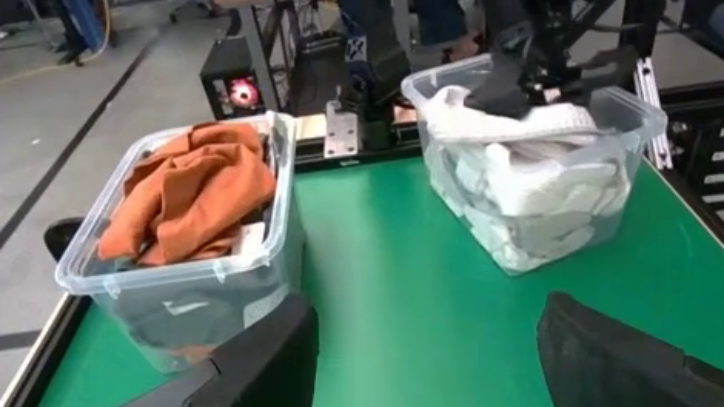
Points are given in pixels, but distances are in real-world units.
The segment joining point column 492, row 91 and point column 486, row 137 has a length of 1.8 inches.
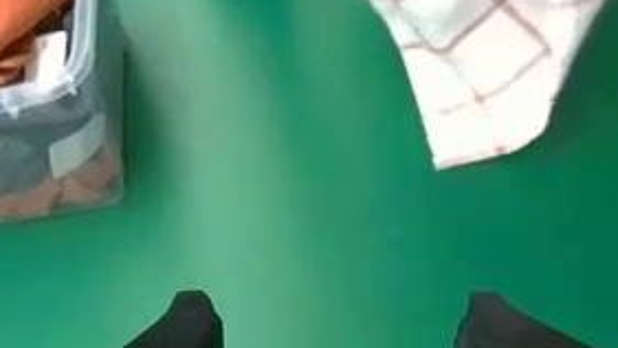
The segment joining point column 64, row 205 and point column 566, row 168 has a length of 15.0 inches.
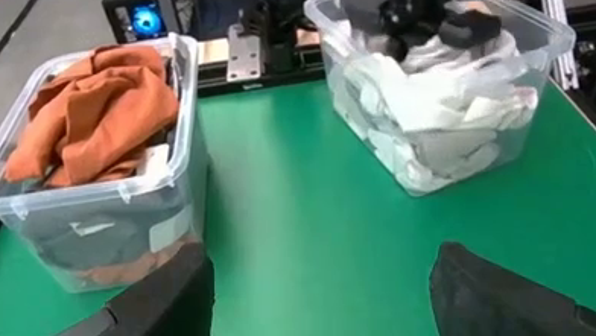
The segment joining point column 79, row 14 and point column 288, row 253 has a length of 141.0 inches.
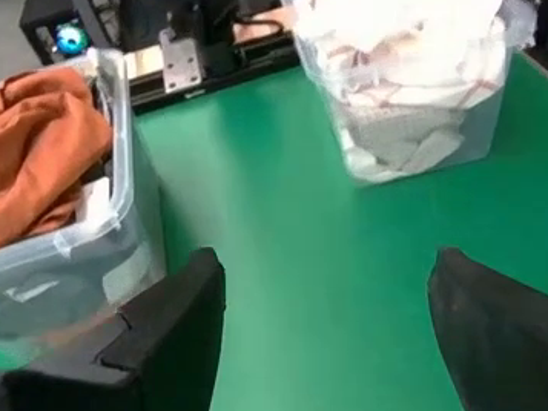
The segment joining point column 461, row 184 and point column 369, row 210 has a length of 3.7 inches.
